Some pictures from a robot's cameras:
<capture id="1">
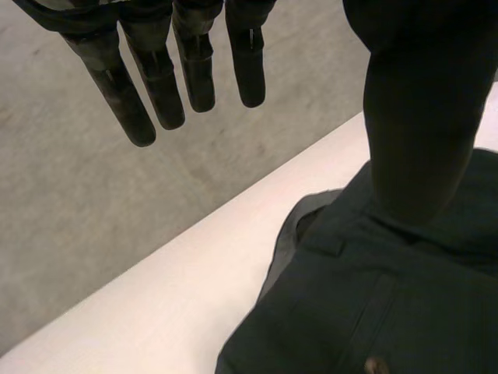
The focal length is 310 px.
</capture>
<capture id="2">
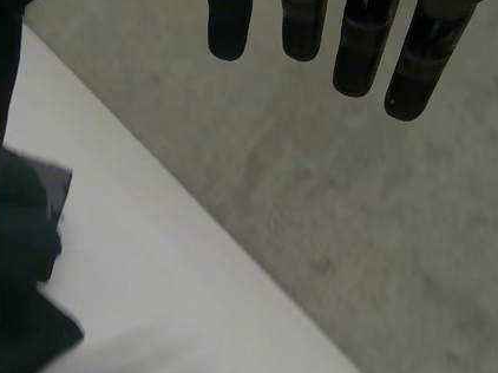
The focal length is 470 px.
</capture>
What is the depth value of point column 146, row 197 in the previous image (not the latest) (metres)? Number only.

0.727

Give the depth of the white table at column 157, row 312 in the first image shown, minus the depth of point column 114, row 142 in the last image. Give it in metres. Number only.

-0.197

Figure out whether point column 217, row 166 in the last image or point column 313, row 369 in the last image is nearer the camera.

point column 313, row 369 in the last image

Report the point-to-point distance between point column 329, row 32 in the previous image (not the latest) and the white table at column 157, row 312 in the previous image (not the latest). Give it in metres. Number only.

0.862

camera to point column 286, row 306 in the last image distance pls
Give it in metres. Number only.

0.673

